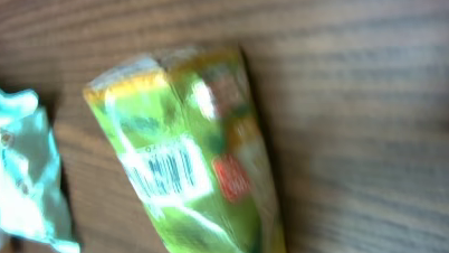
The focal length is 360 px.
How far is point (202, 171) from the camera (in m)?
0.119
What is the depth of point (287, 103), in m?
0.148
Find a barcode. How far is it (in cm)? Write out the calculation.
Location: (166, 171)
Opposite edges: (158, 146), (174, 203)
Apparent size = √((174 − 158)² + (203 − 146)²) = 59 px
Physical size ≈ 2.1 cm
Depth = focal length × physical size ÷ apparent size = 360 × 2.1 ÷ 59 = 12.8 cm
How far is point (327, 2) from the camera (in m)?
0.127
